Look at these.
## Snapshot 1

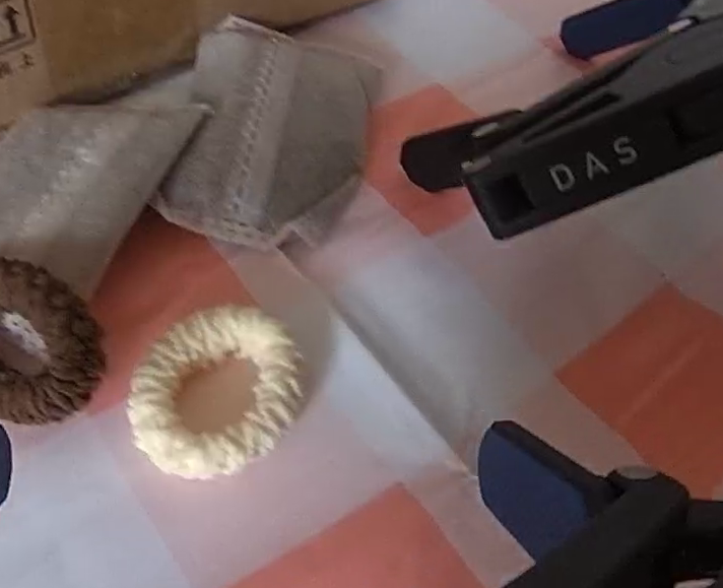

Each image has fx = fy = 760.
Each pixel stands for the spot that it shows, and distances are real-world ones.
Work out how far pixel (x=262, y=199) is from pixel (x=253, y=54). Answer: About 6.0 cm.
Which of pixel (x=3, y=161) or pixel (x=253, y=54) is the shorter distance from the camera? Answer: Pixel (x=3, y=161).
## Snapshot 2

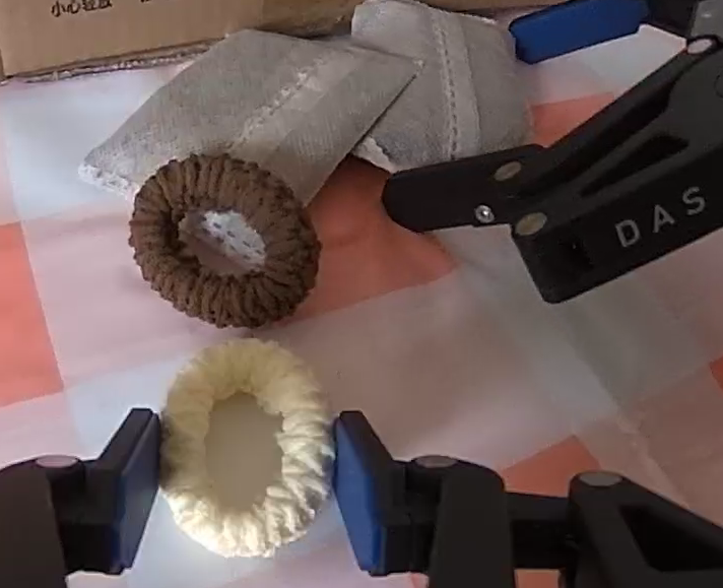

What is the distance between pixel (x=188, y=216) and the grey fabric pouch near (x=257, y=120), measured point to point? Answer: About 3.6 cm.
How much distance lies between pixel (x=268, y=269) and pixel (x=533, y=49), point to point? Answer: About 15.4 cm.
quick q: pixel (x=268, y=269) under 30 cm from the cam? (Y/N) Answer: Y.
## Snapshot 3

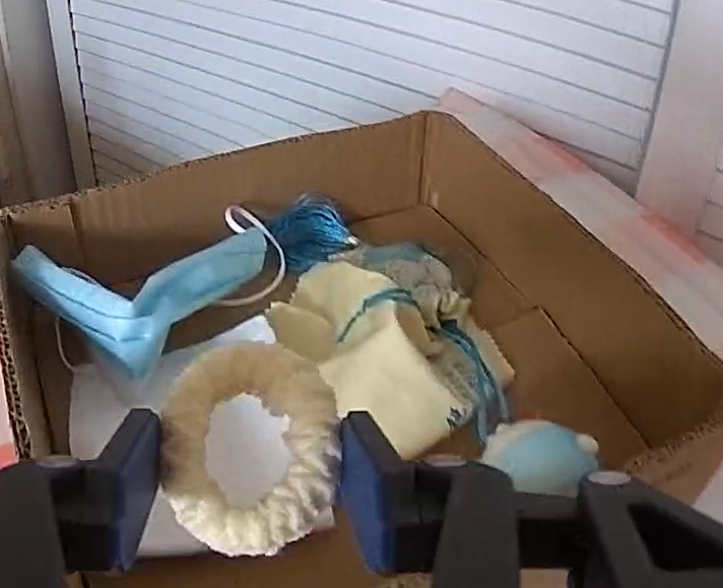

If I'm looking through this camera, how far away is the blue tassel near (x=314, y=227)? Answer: About 42.0 cm.
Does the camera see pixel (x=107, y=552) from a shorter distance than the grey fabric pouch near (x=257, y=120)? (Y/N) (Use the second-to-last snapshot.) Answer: Y.
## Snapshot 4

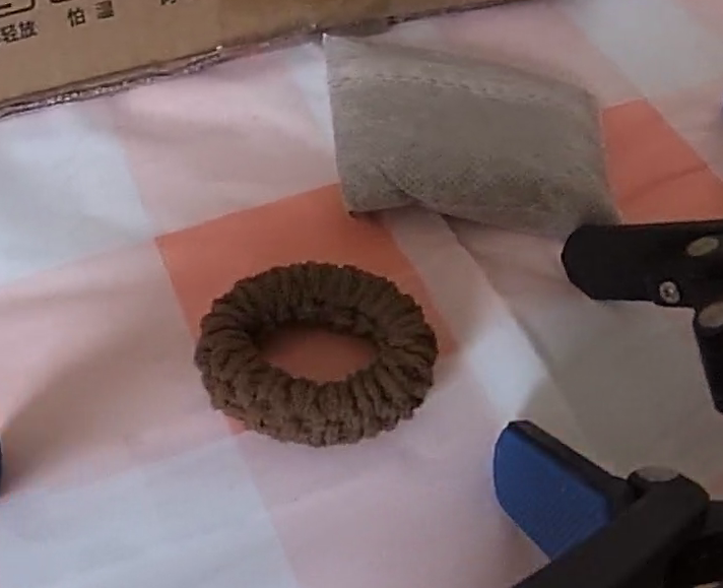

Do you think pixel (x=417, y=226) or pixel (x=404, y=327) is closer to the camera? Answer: Pixel (x=404, y=327).
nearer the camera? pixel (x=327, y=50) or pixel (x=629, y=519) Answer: Pixel (x=629, y=519).
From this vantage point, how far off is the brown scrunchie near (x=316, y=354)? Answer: About 16.8 cm.
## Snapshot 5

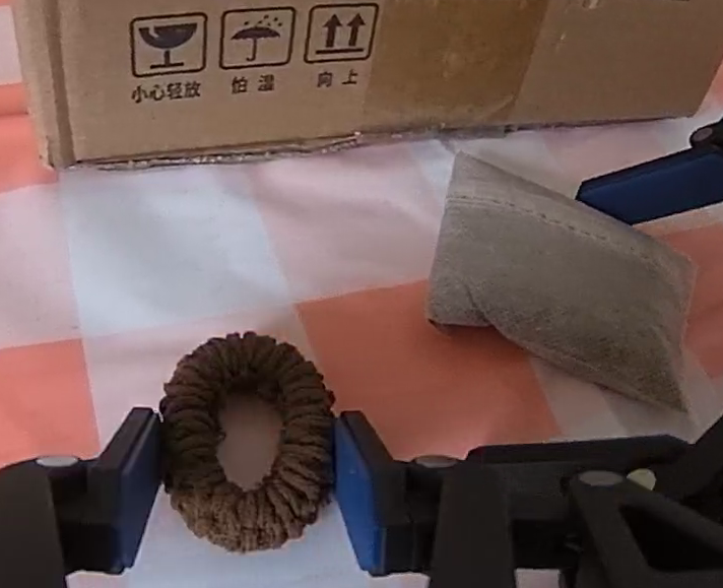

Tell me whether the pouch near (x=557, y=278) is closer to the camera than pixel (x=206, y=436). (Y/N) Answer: N.
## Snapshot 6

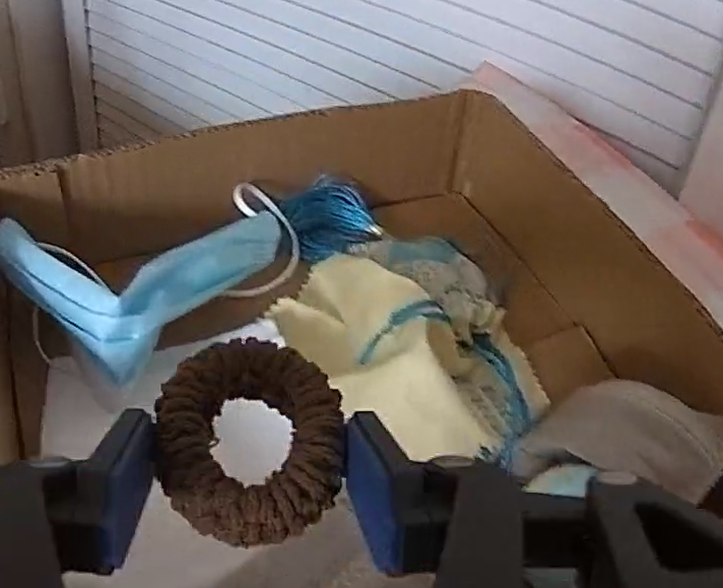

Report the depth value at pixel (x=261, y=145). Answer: About 34.2 cm.
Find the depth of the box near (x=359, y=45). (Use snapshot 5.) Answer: About 20.9 cm.
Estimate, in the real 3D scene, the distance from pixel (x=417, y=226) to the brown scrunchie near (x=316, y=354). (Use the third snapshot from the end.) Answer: About 4.6 cm.
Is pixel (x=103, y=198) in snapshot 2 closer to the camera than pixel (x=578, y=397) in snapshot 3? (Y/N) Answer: Y.
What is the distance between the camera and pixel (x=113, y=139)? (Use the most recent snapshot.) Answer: About 95.7 cm.
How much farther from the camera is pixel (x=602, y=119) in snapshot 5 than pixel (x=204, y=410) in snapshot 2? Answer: 11.5 cm.
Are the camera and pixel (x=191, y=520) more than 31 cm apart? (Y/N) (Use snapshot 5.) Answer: N.
